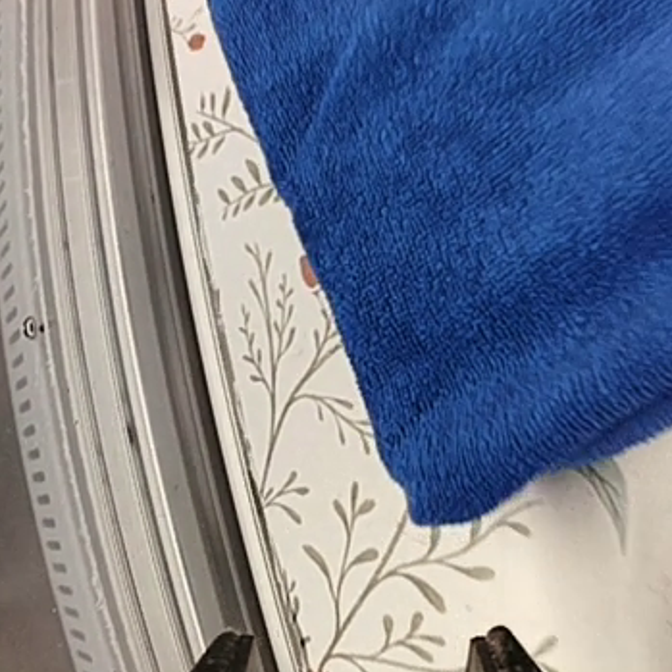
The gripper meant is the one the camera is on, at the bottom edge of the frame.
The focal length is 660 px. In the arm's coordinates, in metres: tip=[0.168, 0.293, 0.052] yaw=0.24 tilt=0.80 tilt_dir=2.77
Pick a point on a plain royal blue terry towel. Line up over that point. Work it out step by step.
Plain royal blue terry towel: pixel (595, 124)
Spot straight below the gripper: (500, 570)
Gap right in the image ≈ 0.026 m
Gap up in the image ≈ 0.083 m
Image right, in the arm's axes = (cos(yaw), sin(yaw)) = (cos(0.24), sin(0.24)) = (0.971, 0.238)
Image up, in the arm's axes = (-sin(yaw), cos(yaw)) = (-0.238, 0.971)
Move = gap right × image right + gap up × image up = 0.026 × (0.971, 0.238) + 0.083 × (-0.238, 0.971) = (0.005, 0.087) m
New position = tip + move = (0.168, 0.293) + (0.005, 0.087) = (0.173, 0.380) m
Distance to move = √(0.005² + 0.087²) = 0.087 m
Lined up to begin with (within 0.02 m)? 0.087 ≥ 0.02, so no
